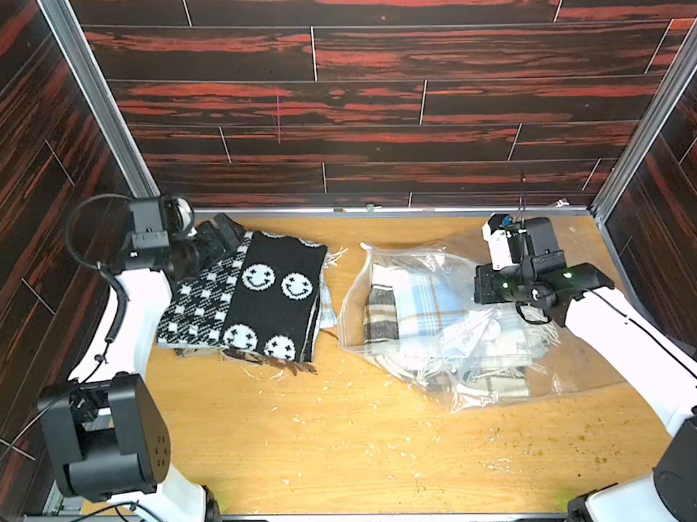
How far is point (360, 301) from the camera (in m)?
1.026
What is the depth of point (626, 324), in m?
0.526
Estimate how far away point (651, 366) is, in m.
0.488
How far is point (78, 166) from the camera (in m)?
0.933
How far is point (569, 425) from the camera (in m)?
0.882
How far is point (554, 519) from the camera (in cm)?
77.3
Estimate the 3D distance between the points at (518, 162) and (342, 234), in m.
0.466
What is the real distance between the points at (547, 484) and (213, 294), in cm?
71.1
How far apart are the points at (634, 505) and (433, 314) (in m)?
0.484
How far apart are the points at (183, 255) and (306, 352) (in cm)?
34.3
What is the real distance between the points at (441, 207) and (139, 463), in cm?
98.8
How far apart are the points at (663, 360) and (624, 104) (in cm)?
73.2
